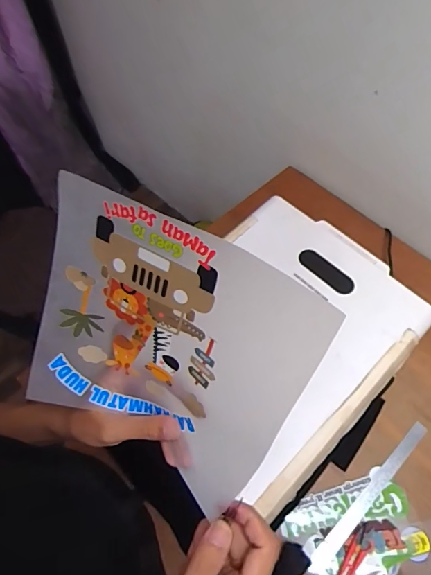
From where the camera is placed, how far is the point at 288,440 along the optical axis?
635mm

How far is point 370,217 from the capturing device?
1057 millimetres

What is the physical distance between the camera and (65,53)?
1.57m

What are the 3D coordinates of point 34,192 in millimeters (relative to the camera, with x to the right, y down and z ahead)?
(-831, -435, 1826)

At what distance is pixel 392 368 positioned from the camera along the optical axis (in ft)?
2.28

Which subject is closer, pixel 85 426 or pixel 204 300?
pixel 204 300

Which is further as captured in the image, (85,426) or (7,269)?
(7,269)

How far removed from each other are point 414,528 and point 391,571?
3.34 inches

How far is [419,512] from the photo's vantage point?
74.0 cm

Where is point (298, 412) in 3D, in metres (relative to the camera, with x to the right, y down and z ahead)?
(0.137, 0.207, 0.656)

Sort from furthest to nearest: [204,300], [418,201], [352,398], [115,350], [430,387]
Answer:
1. [418,201]
2. [430,387]
3. [352,398]
4. [115,350]
5. [204,300]

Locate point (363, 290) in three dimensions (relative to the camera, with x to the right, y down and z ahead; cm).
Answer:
(28.0, 0.6, 75.0)

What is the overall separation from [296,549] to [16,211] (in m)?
1.16

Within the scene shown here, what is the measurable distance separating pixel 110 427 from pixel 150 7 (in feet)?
4.18

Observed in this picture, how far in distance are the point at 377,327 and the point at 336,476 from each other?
0.996 ft

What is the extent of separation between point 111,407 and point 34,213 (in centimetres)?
102.3

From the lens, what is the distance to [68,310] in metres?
0.32

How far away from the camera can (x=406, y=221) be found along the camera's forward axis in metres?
1.01

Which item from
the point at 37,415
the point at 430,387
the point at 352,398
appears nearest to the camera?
the point at 37,415

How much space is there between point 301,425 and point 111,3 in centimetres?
131.0

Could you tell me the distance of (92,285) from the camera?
1.012 ft

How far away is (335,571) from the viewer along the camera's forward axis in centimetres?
68.7

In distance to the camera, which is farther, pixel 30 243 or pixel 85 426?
pixel 30 243
